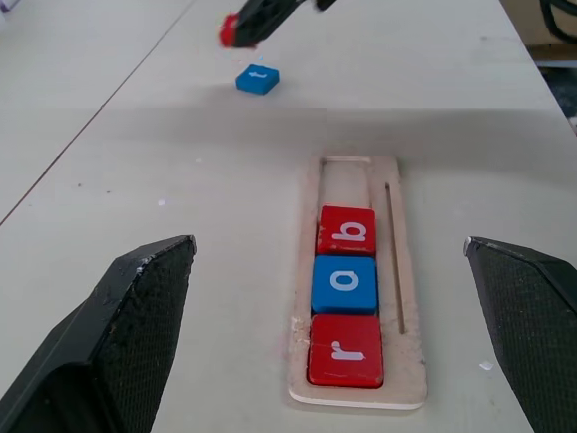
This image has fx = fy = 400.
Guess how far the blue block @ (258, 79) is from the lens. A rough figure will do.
34 centimetres.
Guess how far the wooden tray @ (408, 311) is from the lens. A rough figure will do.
19 centimetres.
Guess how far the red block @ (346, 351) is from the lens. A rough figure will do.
17 centimetres.
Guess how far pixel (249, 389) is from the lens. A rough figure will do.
17 centimetres.
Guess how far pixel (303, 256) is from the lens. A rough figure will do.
21 centimetres.
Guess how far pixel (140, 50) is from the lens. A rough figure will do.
42 centimetres.
